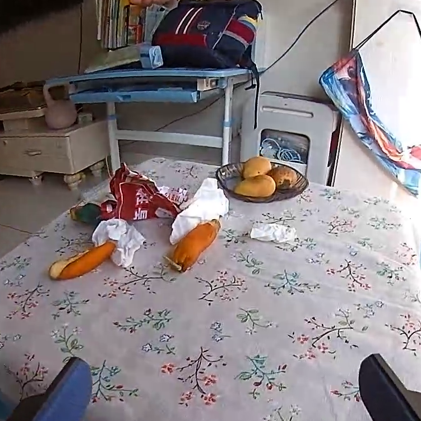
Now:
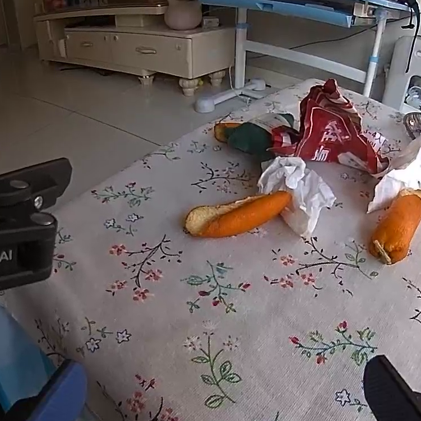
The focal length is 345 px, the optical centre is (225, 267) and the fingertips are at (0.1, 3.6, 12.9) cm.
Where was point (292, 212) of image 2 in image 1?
[114, 253]
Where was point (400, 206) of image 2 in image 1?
[193, 233]
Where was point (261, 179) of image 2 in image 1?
[93, 237]
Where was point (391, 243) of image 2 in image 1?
[181, 257]
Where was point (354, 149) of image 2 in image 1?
[159, 204]
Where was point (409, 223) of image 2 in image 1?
[197, 242]
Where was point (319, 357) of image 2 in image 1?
[132, 329]
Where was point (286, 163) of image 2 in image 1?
[108, 223]
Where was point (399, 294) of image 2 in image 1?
[191, 287]
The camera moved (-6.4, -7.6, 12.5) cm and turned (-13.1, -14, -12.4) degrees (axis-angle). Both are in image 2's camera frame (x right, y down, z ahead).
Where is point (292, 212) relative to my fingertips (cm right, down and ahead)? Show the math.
Match in image 1: (114, 253)
Lens distortion: too large to triangulate
Estimated depth ≈ 24.1 cm
Right of the camera = (x - centre x) * depth / focal length = (292 - 225) * 24.1 / 345 = 4.7 cm
Down from the camera = (y - centre y) * depth / focal length = (212 - 267) * 24.1 / 345 = -3.8 cm
From the fingertips = (right, down, depth) - fingertips = (4.7, -3.8, 24.1) - (0.1, 3.6, 12.9) = (4.6, -7.4, 11.2) cm
If I closed now, would that point be between the fingertips? no
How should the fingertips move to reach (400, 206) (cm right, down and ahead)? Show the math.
Match in image 1: (193, 233)
Lens distortion: too large to triangulate
Estimated depth ≈ 24.6 cm
Right of the camera ≈ 13.9 cm
Down from the camera ≈ -4.8 cm
From the fingertips = (right, down, depth) - fingertips = (13.9, -4.8, 24.6) - (0.1, 3.6, 12.9) = (13.8, -8.4, 11.7) cm
If I closed now, would that point be between the fingertips? no
